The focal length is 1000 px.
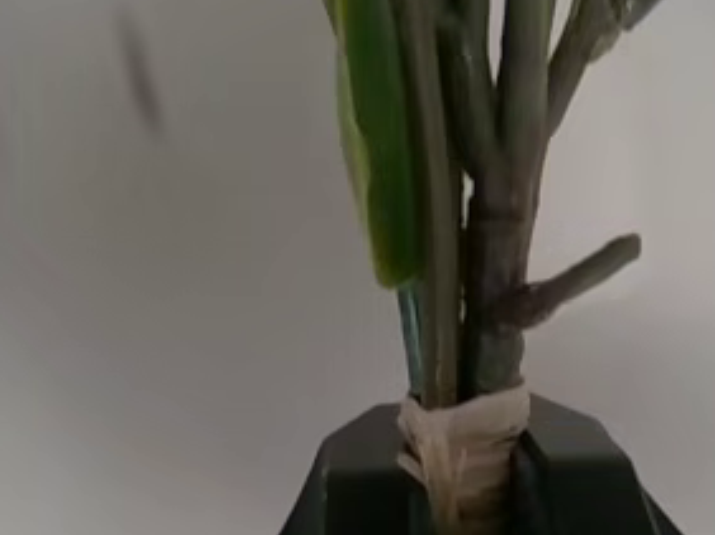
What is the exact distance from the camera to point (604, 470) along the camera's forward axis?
75 mm

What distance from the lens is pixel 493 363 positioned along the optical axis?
0.276 feet

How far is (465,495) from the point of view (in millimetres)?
81

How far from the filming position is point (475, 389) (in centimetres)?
8.5

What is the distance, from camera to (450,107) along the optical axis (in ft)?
0.265

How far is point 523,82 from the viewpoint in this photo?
3.19 inches

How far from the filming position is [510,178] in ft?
0.270

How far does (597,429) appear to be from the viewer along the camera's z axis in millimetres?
82
